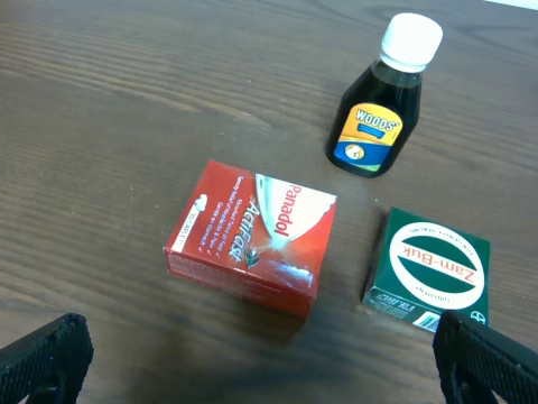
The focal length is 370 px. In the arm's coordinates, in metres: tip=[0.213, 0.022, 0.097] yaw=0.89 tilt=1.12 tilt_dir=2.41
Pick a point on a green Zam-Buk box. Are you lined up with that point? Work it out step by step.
Green Zam-Buk box: pixel (428, 279)
Going straight down, the gripper lands at: (227, 403)
Error right in the picture ≈ 0.110 m
Error up in the picture ≈ 0.061 m
Picture right, in the arm's axes = (cos(yaw), sin(yaw)) = (cos(0.89), sin(0.89)) = (0.629, 0.777)
Picture up, in the arm's axes = (-sin(yaw), cos(yaw)) = (-0.777, 0.629)
Move = error right × picture right + error up × picture up = 0.110 × (0.629, 0.777) + 0.061 × (-0.777, 0.629) = (0.022, 0.124) m
Target = tip + move = (0.213, 0.022) + (0.022, 0.124) = (0.235, 0.146) m
Distance to move = √(0.022² + 0.124²) = 0.126 m
Lined up (within 0.02 m)? 0.126 ≥ 0.02, so no
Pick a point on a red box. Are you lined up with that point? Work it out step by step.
Red box: pixel (247, 242)
Going straight down, the gripper lands at: (227, 403)
Error right in the picture ≈ 0.005 m
Error up in the picture ≈ 0.075 m
Picture right, in the arm's axes = (cos(yaw), sin(yaw)) = (cos(0.89), sin(0.89)) = (0.629, 0.777)
Picture up, in the arm's axes = (-sin(yaw), cos(yaw)) = (-0.777, 0.629)
Move = error right × picture right + error up × picture up = 0.005 × (0.629, 0.777) + 0.075 × (-0.777, 0.629) = (-0.055, 0.051) m
Target = tip + move = (0.213, 0.022) + (-0.055, 0.051) = (0.158, 0.073) m
Distance to move = √((-0.055)² + 0.051²) = 0.075 m
Lined up (within 0.02 m)? 0.075 ≥ 0.02, so no
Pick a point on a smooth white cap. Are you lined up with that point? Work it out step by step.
Smooth white cap: pixel (414, 33)
Going straight down, the gripper lands at: (227, 403)
Error right in the picture ≈ 0.090 m
Error up in the picture ≈ 0.168 m
Picture right, in the arm's axes = (cos(yaw), sin(yaw)) = (cos(0.89), sin(0.89)) = (0.629, 0.777)
Picture up, in the arm's axes = (-sin(yaw), cos(yaw)) = (-0.777, 0.629)
Move = error right × picture right + error up × picture up = 0.090 × (0.629, 0.777) + 0.168 × (-0.777, 0.629) = (-0.074, 0.176) m
Target = tip + move = (0.213, 0.022) + (-0.074, 0.176) = (0.139, 0.198) m
Distance to move = √((-0.074)² + 0.176²) = 0.191 m
Lined up (within 0.02 m)? 0.191 ≥ 0.02, so no
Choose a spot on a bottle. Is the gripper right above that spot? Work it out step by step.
Bottle: pixel (379, 110)
Going straight down, the gripper lands at: (227, 403)
Error right in the picture ≈ 0.086 m
Error up in the picture ≈ 0.160 m
Picture right, in the arm's axes = (cos(yaw), sin(yaw)) = (cos(0.89), sin(0.89)) = (0.629, 0.777)
Picture up, in the arm's axes = (-sin(yaw), cos(yaw)) = (-0.777, 0.629)
Move = error right × picture right + error up × picture up = 0.086 × (0.629, 0.777) + 0.160 × (-0.777, 0.629) = (-0.070, 0.167) m
Target = tip + move = (0.213, 0.022) + (-0.070, 0.167) = (0.143, 0.189) m
Distance to move = √((-0.070)² + 0.167²) = 0.181 m
Lined up (within 0.02 m)? 0.181 ≥ 0.02, so no
